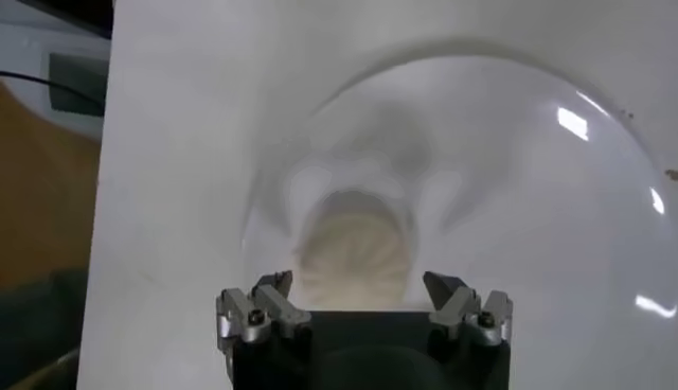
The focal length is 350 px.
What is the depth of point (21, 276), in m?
1.02
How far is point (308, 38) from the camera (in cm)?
26.4
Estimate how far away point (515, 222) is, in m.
0.27
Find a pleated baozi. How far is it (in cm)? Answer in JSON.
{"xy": [350, 249], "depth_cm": 25.5}
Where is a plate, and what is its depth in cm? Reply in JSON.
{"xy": [551, 213], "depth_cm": 26.5}
